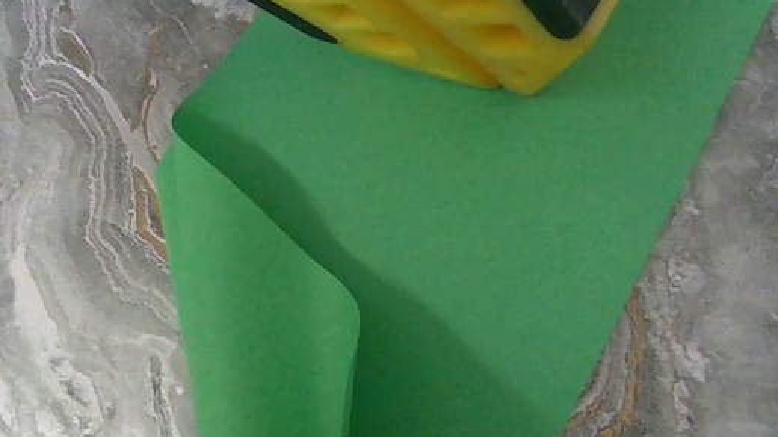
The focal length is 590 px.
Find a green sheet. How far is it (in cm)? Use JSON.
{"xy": [484, 223], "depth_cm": 11.2}
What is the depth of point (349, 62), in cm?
12.6
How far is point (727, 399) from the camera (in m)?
0.100
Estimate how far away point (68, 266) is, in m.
0.129
